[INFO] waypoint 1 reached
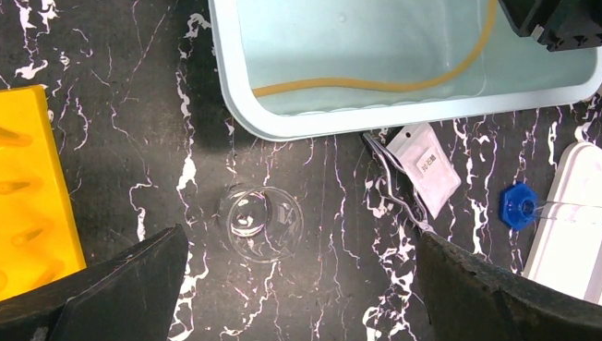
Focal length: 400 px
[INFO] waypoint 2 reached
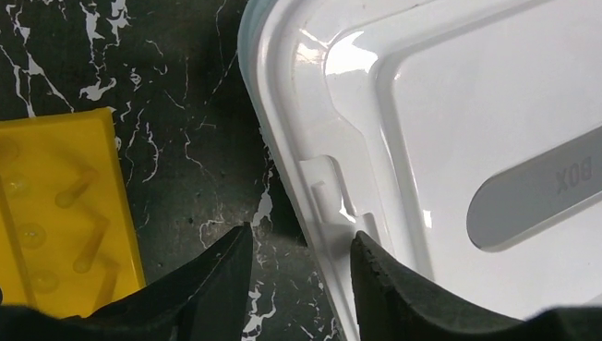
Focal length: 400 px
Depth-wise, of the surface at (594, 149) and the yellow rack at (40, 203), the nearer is the surface at (594, 149).
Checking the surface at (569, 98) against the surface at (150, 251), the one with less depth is the surface at (569, 98).
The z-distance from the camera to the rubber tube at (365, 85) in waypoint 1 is 0.390 meters.
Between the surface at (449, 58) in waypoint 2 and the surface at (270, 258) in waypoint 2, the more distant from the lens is the surface at (270, 258) in waypoint 2.
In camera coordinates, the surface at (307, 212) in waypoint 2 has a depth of 0.143 meters.
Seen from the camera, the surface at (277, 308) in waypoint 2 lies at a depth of 0.321 meters.
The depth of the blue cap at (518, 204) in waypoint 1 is 0.455 meters.
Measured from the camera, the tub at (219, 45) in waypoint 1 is 0.206 meters away.
